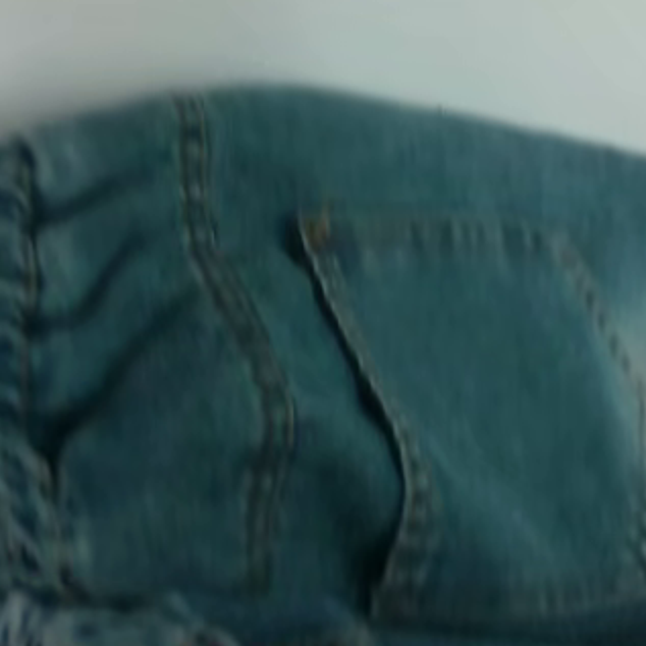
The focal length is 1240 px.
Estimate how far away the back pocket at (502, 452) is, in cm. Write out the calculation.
Actual size ~ 12.3 cm
Edges: (458, 217), (534, 618)
Apparent size = sqrt((534 - 458)**2 + (618 - 217)**2) = 408 px
Distance from the camera = focal length * actual size / apparent size = 1240 * 12.3 / 408 = 37.4 cm
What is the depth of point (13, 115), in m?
0.312
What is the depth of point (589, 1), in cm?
46.1
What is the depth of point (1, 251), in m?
0.291
